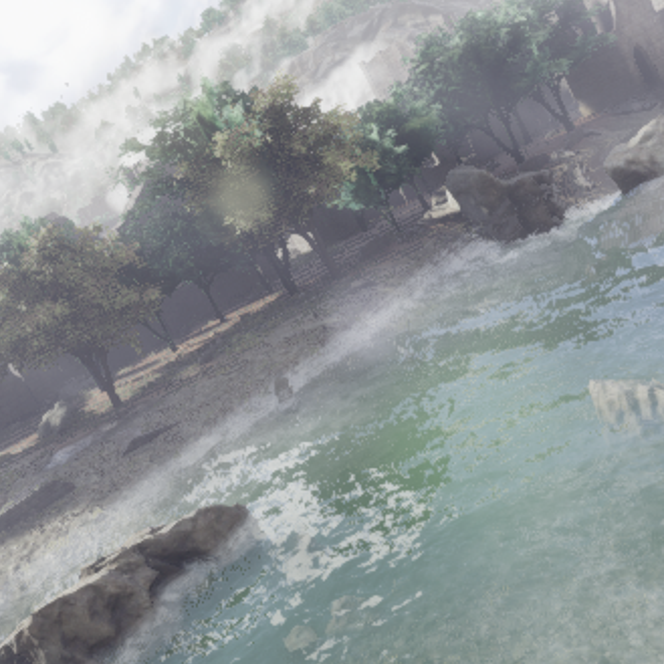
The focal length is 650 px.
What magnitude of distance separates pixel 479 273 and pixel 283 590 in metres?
19.2

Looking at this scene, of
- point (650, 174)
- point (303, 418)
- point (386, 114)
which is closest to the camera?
point (303, 418)

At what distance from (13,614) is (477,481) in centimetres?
1238

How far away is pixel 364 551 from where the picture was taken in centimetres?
1470

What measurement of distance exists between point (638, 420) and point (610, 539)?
10.3ft

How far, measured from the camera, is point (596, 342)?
19.5m

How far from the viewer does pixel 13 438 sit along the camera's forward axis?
31700 mm

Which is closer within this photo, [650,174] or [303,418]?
[303,418]

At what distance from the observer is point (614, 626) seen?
10403mm

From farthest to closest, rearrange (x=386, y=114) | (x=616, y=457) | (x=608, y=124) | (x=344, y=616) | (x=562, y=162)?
(x=608, y=124)
(x=562, y=162)
(x=386, y=114)
(x=616, y=457)
(x=344, y=616)

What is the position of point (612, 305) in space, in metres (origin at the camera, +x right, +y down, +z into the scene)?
(9.09, -0.99, 21.70)

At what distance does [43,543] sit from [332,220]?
131ft

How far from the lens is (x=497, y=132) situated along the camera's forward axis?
6430 cm

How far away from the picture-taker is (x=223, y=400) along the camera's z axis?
82.1 ft

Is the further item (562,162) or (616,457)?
(562,162)

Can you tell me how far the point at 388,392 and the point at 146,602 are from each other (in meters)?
10.7

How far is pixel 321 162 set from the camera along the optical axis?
32.8m

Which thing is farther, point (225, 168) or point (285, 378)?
point (225, 168)

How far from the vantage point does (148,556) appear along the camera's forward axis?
1421cm

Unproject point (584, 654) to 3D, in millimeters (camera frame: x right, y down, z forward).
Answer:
(3575, 4533, 10173)

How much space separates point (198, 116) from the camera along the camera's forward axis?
109ft

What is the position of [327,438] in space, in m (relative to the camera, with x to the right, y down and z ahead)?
(-0.18, 3.18, 20.57)

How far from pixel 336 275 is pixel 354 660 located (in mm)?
25530
